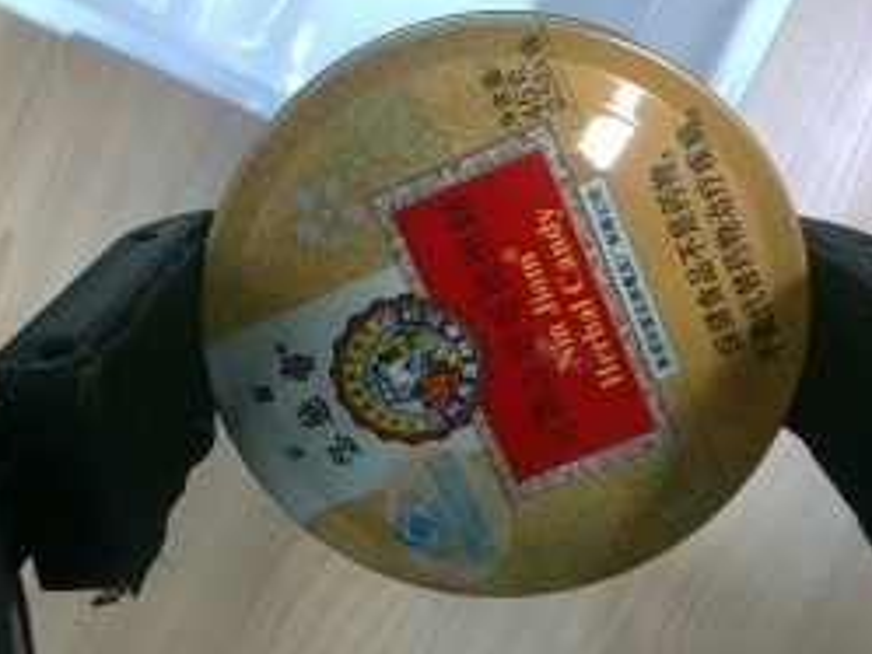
How wide does the round candy tin at (509, 316) measure? Use centimeters.
Answer:
6.8 centimeters
How far away does the round candy tin at (509, 316) sit from the point where this was shot? Use centimeters.
Answer:
8.3 centimeters
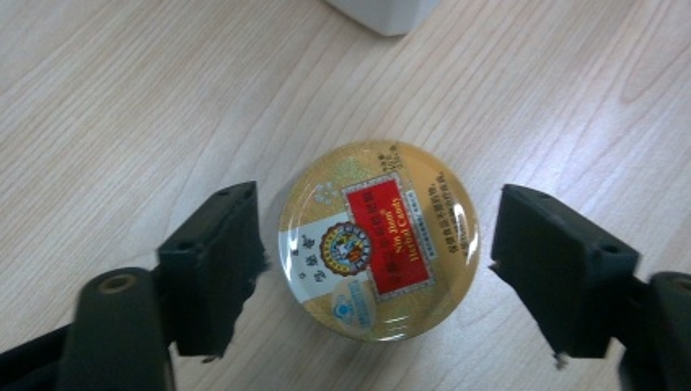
How far away does the round candy tin at (377, 230) sit from the point where this was shot? Use centimeters.
Answer:
12.2 centimeters
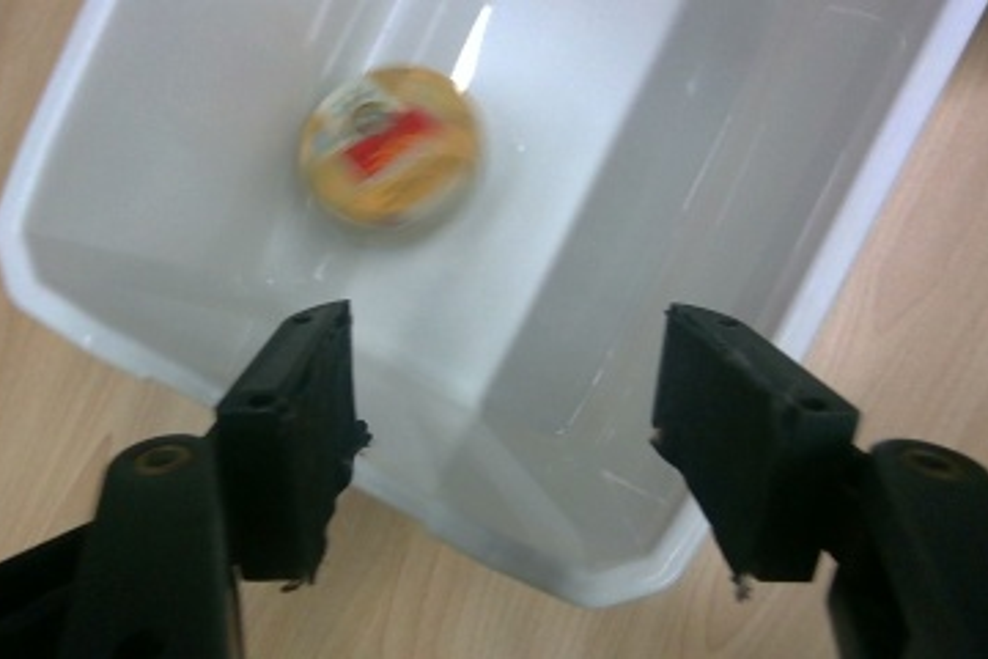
How far away does the white bin at (701, 124) sit from the point where this was shot? Use centimeters.
Answer:
24.7 centimeters
